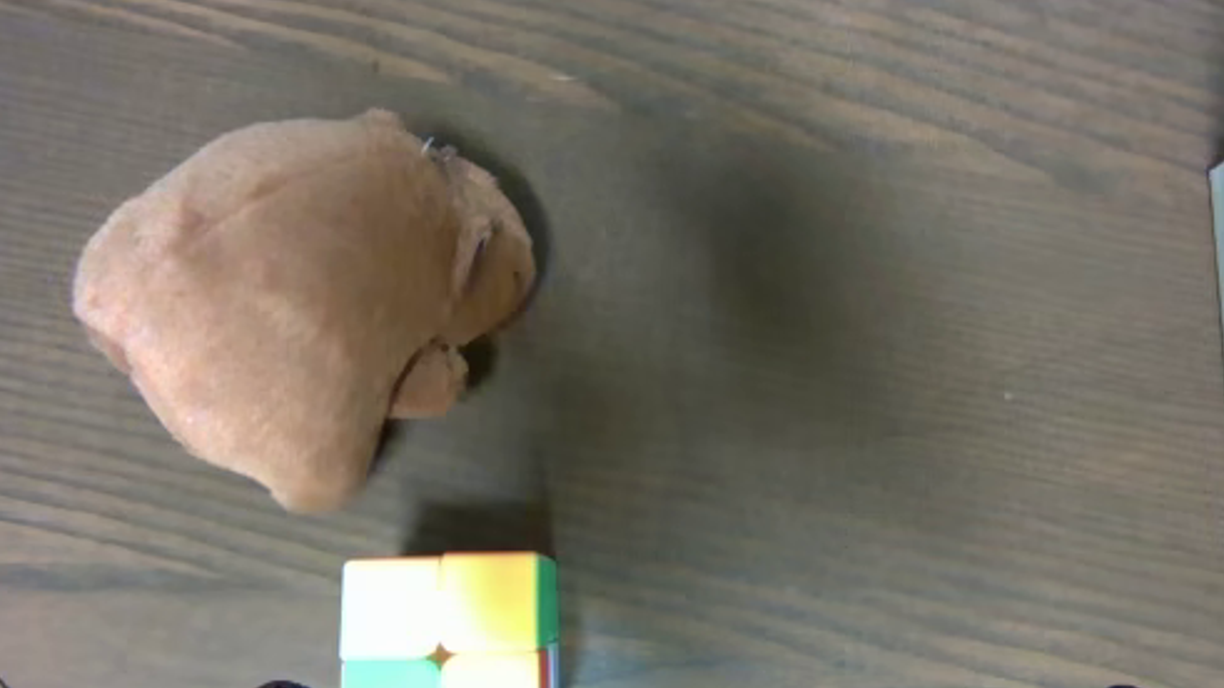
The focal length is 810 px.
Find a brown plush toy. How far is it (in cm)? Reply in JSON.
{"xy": [295, 277], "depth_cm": 18.5}
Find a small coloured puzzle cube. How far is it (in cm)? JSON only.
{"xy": [449, 616], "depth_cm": 20.2}
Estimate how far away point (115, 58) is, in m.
0.279
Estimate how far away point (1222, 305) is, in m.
0.284
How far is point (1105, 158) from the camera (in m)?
0.298
